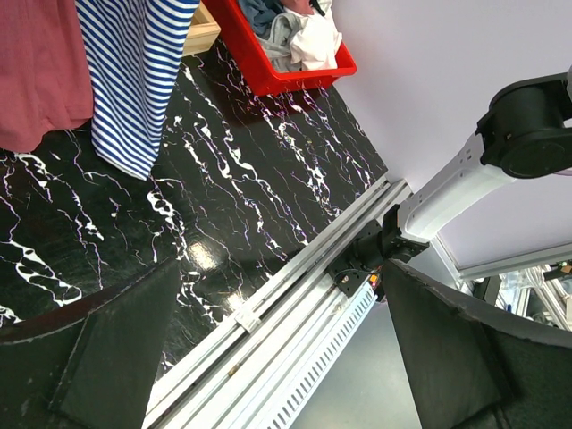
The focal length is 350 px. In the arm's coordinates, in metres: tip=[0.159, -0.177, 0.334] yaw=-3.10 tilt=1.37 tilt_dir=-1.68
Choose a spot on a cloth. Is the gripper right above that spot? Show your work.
Cloth: pixel (134, 37)
Where the gripper would land: (110, 338)
Error right in the image ≈ -0.070 m, ignoring height (the point only appears right of the landing spot because of the viewpoint)
Error up in the image ≈ 0.287 m
Image right, in the arm's axes = (cos(yaw), sin(yaw)) = (cos(-3.10), sin(-3.10)) = (-0.999, -0.042)
Image up, in the arm's axes = (-sin(yaw), cos(yaw)) = (0.042, -0.999)
Move = error right × image right + error up × image up = -0.070 × (-0.999, -0.042) + 0.287 × (0.042, -0.999) = (0.082, -0.284) m
Goal = tip + move = (0.159, -0.177) + (0.082, -0.284) = (0.241, -0.461) m
Distance to move = √(0.082² + (-0.284)²) = 0.296 m
Lined up (within 0.02 m)? 0.296 ≥ 0.02, so no
